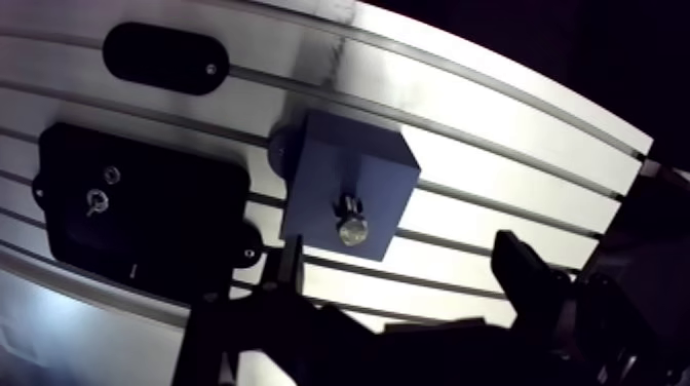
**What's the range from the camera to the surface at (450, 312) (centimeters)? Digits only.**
39.9

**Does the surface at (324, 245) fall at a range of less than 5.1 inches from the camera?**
No.

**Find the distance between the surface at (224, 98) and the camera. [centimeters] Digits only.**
28.6

